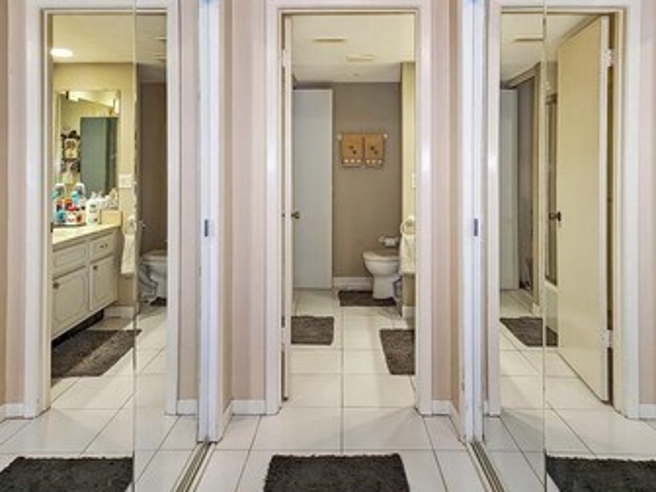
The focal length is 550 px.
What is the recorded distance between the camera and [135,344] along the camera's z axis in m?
1.77

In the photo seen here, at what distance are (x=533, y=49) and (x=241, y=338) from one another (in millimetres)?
1988

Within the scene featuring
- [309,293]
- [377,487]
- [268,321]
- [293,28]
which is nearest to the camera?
[377,487]

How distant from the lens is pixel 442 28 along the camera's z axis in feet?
8.93

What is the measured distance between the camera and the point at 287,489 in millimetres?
2258

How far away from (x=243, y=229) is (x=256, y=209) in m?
0.13

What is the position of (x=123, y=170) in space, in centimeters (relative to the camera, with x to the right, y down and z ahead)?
(-61, -23, 166)

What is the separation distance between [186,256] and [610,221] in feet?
5.57

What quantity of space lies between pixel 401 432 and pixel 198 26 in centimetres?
215

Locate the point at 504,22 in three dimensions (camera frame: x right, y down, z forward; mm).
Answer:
(722, -916, 2158)

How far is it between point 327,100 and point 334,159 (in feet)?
2.25

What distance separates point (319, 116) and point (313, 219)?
120cm

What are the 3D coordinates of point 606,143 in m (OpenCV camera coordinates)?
(0.65, -0.24, 1.24)

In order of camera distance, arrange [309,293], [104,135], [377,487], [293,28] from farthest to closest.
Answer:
[309,293], [293,28], [377,487], [104,135]

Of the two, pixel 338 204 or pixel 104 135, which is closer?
pixel 104 135

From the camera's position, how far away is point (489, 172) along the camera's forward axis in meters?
2.43

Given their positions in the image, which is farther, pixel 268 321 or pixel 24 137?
pixel 268 321

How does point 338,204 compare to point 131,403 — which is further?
point 338,204

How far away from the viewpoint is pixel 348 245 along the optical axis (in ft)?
21.5

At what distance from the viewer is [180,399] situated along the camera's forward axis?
249 centimetres

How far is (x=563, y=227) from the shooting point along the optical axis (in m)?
1.59

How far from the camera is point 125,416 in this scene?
161 cm

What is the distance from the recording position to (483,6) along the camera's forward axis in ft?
7.91
